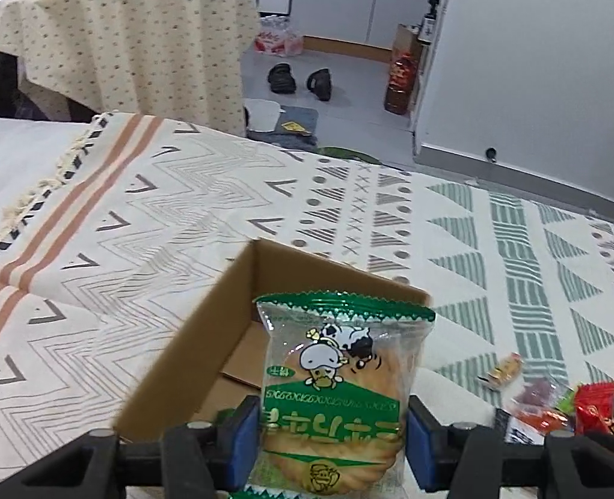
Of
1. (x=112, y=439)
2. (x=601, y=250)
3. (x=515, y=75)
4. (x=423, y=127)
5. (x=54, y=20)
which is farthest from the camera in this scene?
(x=423, y=127)

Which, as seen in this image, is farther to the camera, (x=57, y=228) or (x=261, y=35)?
(x=261, y=35)

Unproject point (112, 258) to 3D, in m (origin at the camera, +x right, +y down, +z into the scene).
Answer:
(-0.224, 0.006, 0.482)

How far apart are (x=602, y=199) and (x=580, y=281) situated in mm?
1333

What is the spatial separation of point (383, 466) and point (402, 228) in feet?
1.519

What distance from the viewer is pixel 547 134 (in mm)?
1478

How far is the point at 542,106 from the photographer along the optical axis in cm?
142.2

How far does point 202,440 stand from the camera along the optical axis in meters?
0.096

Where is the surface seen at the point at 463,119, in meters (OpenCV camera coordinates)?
(0.574, -0.498, 1.556)

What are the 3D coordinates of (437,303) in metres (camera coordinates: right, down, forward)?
(0.141, 0.057, 0.467)

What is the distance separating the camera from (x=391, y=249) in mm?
528

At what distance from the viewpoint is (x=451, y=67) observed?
1.459 meters

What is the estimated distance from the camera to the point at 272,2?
284.6 cm

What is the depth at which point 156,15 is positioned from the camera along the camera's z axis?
2.265ft

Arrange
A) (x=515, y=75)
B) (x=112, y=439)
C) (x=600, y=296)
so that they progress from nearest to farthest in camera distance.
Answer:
1. (x=112, y=439)
2. (x=600, y=296)
3. (x=515, y=75)

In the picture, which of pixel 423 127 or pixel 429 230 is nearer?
pixel 429 230

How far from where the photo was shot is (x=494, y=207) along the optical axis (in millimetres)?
627

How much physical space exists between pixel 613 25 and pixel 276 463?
66.64 inches

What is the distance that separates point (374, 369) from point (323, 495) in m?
0.042

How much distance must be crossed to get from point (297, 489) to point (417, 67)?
1.967m

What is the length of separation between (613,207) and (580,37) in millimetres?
727

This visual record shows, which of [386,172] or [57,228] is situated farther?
[386,172]

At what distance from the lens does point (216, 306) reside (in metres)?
0.327
